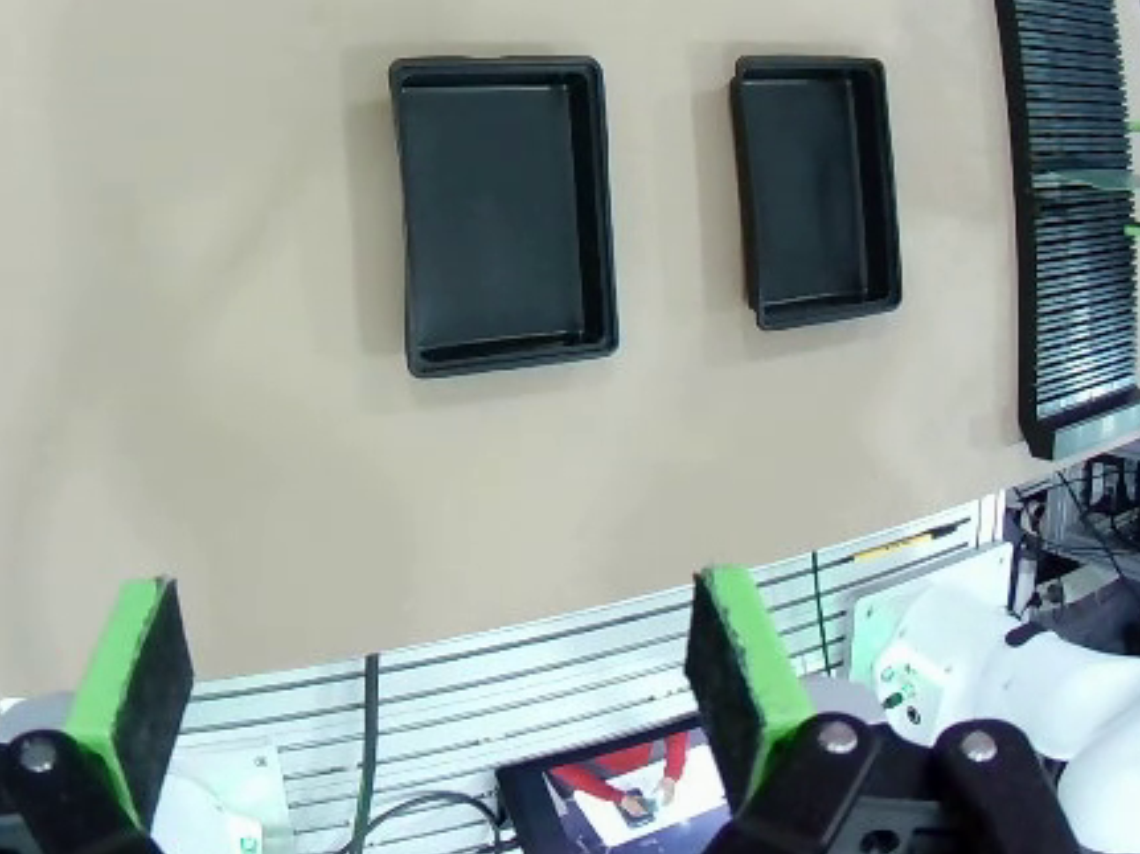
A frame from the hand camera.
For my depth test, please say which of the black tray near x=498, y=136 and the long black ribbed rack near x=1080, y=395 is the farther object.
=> the long black ribbed rack
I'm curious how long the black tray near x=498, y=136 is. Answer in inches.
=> 7.4 inches
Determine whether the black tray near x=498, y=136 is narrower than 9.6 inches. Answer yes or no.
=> yes
